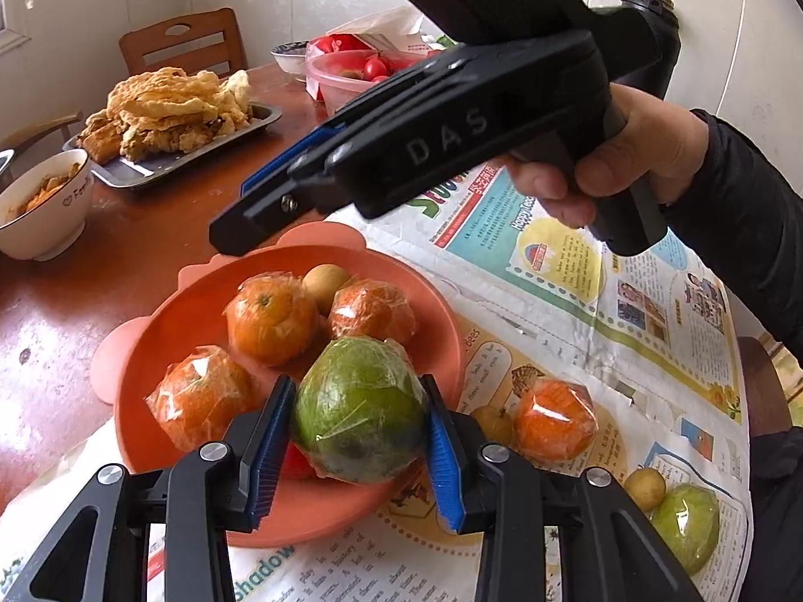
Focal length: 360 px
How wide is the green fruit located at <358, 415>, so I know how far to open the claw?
Somewhere near 3.7 centimetres.
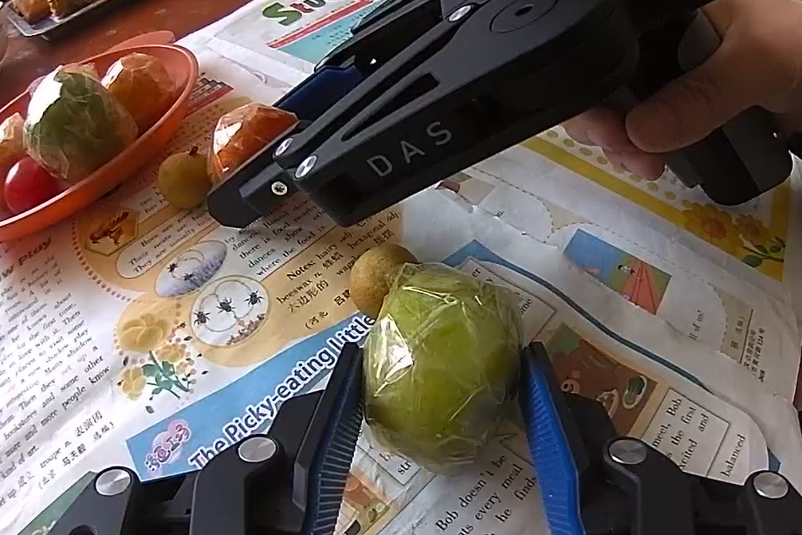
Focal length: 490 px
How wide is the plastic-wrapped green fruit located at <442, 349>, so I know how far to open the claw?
Somewhere near 3.6 centimetres.
